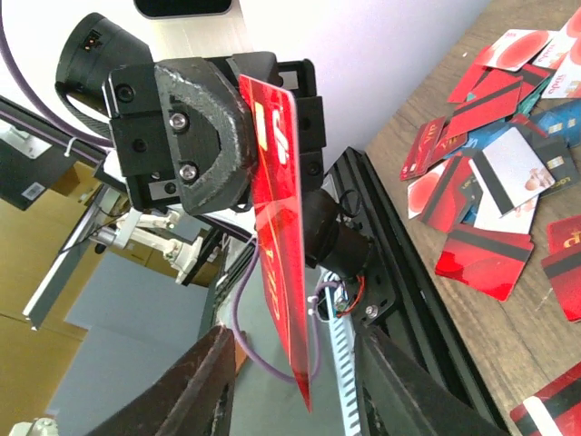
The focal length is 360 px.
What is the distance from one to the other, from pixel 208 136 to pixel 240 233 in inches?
26.83

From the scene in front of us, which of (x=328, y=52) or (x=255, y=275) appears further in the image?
(x=255, y=275)

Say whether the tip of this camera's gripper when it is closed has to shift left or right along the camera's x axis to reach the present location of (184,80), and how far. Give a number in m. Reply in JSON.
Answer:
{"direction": "left", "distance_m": 0.038}

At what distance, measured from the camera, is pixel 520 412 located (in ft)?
0.795

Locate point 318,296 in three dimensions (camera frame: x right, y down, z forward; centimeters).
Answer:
(4.4, 11.8, 53.2)

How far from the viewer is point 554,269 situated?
266 millimetres

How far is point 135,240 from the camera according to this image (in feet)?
4.468

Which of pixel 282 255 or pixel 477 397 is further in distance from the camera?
pixel 477 397

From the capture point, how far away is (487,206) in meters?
0.342

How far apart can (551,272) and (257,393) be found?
446mm

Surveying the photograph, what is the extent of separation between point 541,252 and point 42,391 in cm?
352.5

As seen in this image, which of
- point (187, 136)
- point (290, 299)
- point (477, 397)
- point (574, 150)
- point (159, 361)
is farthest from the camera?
point (159, 361)

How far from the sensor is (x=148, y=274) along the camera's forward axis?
12.633 feet

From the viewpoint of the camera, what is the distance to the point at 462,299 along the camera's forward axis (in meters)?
0.324

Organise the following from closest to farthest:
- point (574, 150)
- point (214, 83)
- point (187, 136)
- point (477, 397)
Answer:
point (214, 83) < point (187, 136) < point (477, 397) < point (574, 150)

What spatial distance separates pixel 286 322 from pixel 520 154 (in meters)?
0.328

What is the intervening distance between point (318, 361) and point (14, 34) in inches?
26.71

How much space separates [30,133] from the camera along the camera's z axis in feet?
2.127

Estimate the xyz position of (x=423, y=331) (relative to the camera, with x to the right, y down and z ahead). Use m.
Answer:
(0.131, 0.110, 0.342)

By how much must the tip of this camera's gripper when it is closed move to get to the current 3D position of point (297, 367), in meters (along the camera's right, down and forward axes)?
(0.001, 0.009, 0.007)

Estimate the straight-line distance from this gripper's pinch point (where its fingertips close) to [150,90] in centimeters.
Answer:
12.4

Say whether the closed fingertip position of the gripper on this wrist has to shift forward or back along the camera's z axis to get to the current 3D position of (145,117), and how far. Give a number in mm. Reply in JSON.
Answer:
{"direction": "forward", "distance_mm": 66}

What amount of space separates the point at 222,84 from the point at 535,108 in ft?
1.212

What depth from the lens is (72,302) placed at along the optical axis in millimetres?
3338

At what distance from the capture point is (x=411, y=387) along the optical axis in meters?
0.061

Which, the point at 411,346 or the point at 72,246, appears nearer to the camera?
the point at 411,346

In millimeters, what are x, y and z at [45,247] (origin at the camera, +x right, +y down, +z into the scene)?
(-2101, 256, 3033)
